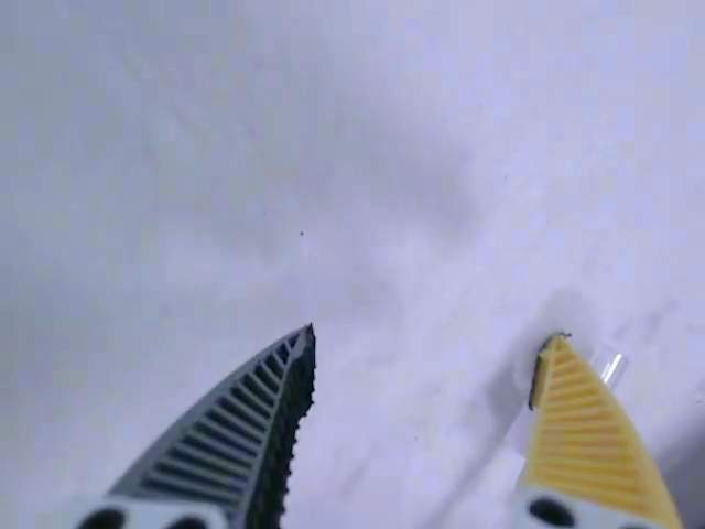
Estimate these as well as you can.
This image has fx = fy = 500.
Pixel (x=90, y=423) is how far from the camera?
The depth is 14.8 cm.

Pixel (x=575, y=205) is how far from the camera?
The depth is 15.6 cm.

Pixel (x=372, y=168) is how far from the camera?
The depth is 14.9 cm.

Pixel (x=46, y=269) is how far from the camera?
The depth is 14.2 cm.

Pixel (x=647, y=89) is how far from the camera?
The depth is 15.5 cm.

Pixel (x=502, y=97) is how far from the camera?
The depth is 15.1 cm.

